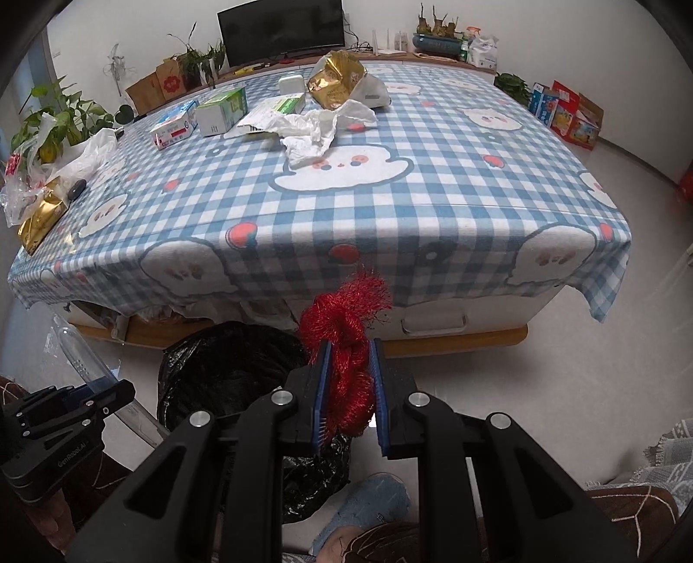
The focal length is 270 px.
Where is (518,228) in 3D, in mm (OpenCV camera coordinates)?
(129, -42, 178)

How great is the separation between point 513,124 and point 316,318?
39.8 cm

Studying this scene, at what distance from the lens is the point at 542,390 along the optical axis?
50.9cm

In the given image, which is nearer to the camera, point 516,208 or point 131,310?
point 516,208

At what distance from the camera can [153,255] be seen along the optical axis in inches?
7.51

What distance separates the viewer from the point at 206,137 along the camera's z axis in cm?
30.5

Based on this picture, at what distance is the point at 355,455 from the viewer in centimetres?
47.7

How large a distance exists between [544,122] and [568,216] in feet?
6.672

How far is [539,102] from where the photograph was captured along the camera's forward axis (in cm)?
122.3

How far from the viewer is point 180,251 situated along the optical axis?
0.189 metres

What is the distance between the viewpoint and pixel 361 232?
0.599 feet

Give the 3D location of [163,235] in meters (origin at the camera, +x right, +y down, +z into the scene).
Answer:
(-0.170, -0.042, 0.194)

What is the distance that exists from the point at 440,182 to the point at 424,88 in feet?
0.999

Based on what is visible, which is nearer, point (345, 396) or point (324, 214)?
point (345, 396)

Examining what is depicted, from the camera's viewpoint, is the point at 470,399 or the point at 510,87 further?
the point at 510,87

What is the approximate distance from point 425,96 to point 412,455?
0.452 m

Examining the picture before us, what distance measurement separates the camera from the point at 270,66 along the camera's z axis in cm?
109.9
